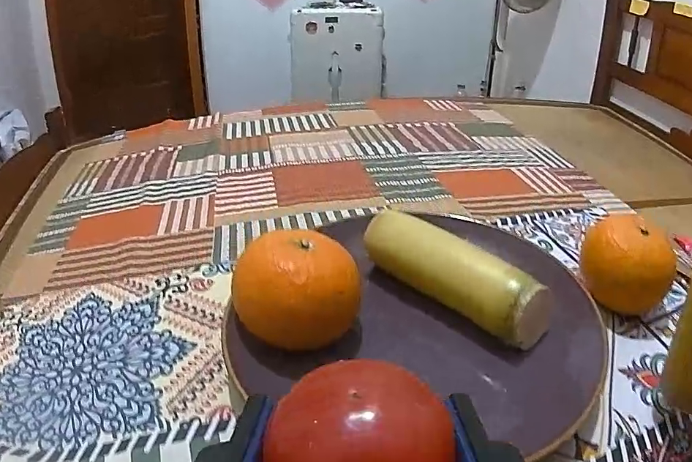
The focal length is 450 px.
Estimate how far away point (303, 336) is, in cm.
20.3
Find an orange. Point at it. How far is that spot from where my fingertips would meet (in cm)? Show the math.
Where the fingertips would meet: pixel (360, 408), depth ≈ 13.1 cm
Orange: pixel (296, 283), depth ≈ 19.7 cm
Forward = object depth − fingertip depth = 19.7 − 13.1 = 6.6 cm
Right of the fingertips ≈ -2.8 cm
Down from the fingertips ≈ -3.8 cm
Total distance = √(forward² + right² + down²) = √(6.6² + (-2.8)² + (-3.8)²) = 8.1 cm
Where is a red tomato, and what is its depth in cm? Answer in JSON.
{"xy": [358, 448], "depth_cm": 8.6}
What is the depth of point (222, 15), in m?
1.665
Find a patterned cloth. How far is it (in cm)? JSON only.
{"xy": [85, 392], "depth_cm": 20.9}
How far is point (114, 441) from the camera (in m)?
0.186
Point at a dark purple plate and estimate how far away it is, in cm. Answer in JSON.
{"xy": [532, 399], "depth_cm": 19.1}
